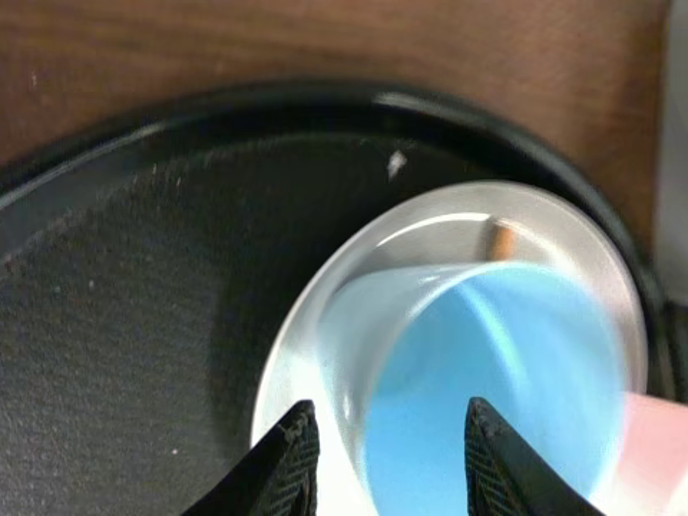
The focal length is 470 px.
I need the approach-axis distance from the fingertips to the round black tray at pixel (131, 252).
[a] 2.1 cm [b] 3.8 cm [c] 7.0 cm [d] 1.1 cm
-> [c]
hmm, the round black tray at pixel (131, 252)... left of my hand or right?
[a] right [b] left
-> [b]
